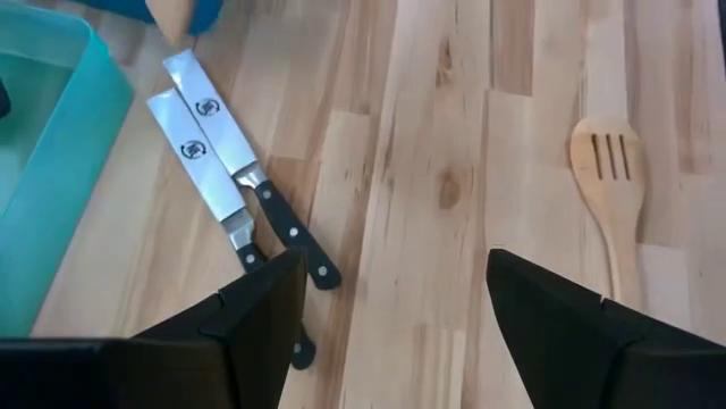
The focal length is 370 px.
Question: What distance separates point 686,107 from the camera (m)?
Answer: approximately 0.331 m

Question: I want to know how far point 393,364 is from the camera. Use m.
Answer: approximately 0.272 m

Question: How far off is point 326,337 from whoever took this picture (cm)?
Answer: approximately 27.5 cm

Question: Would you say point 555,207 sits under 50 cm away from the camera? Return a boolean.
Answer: true

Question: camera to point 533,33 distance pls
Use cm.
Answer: approximately 34.6 cm

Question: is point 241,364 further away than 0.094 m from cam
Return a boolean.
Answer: false

